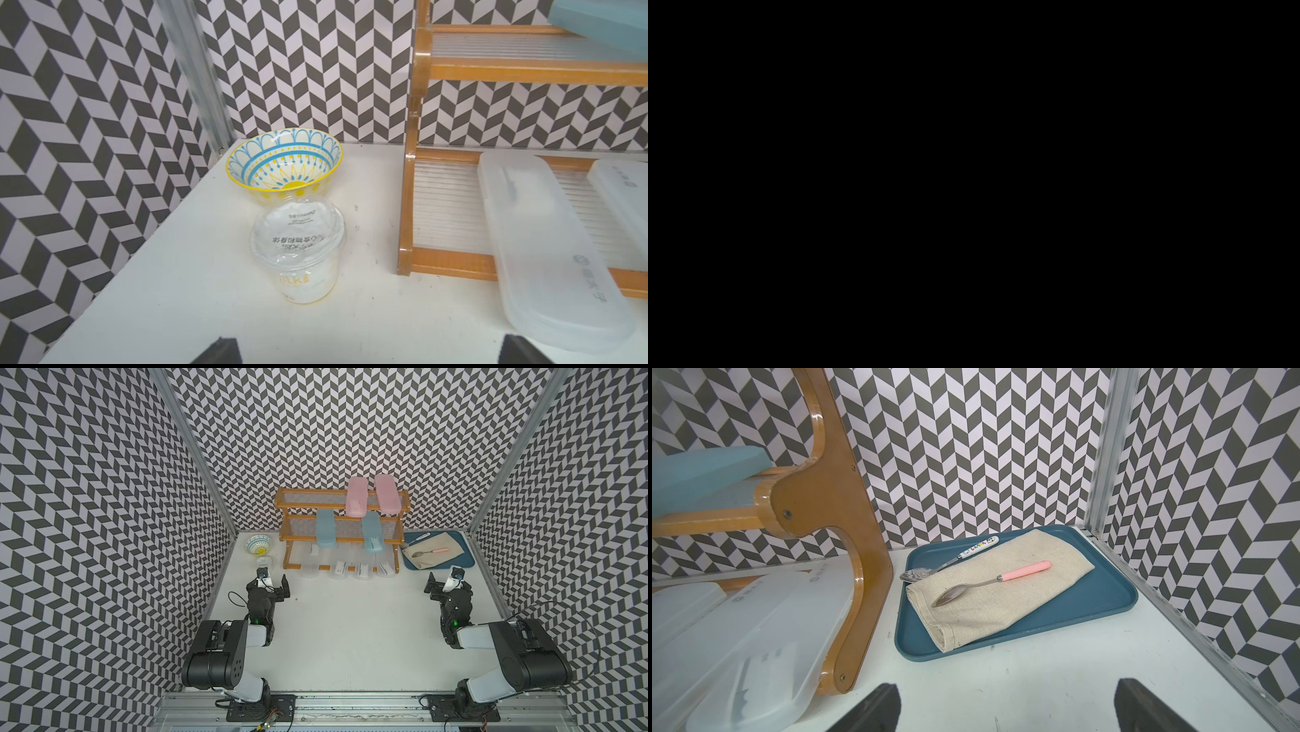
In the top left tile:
Q1. Could you tell me how far to the left or right the lidded plastic cup near (297, 262) is from the fingers? Round it.
A1. Left 0.04 m.

Q2. how far forward must the claw go to be level with the patterned bowl near (284, 162)
Round it.
A2. 0.29 m.

Q3. Side of the patterned bowl near (284, 162) with respect to the end effector: left or right?
A3. Left.

Q4. What is the projected distance from the fingertips to the lidded plastic cup near (297, 262) along the approach direction? Round it.
A4. 0.09 m.

